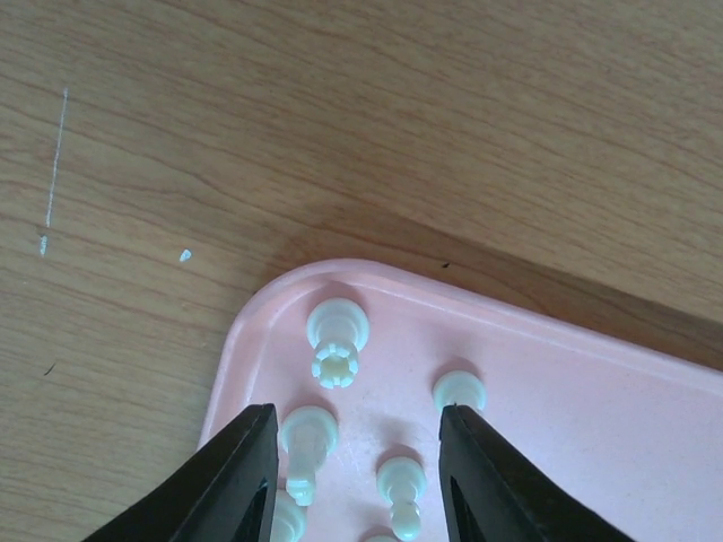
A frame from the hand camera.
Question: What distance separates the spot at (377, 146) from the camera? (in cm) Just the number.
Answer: 11.9

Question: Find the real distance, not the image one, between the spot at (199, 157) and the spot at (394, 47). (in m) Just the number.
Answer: 0.059

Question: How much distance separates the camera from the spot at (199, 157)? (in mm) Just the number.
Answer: 119

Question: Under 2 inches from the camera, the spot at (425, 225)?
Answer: no

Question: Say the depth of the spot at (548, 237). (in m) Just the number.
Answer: 0.126

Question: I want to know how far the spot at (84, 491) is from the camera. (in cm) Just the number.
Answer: 14.7

